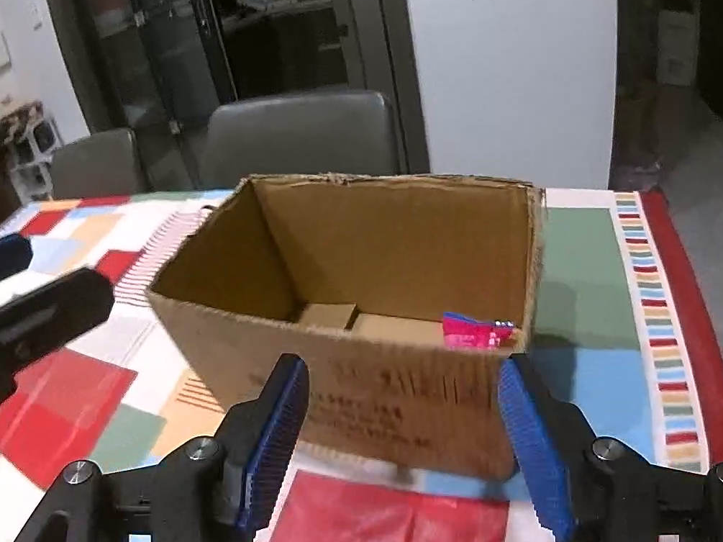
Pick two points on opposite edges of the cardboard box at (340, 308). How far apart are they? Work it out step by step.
True size: about 19.8 cm
Endpoints: (322, 444), (358, 177)
Apparent size = sqrt((358 - 322)^2 + (444 - 177)^2) = 269 px
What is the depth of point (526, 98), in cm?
123.3
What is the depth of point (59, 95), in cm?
156.4
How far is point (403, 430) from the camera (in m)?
0.244
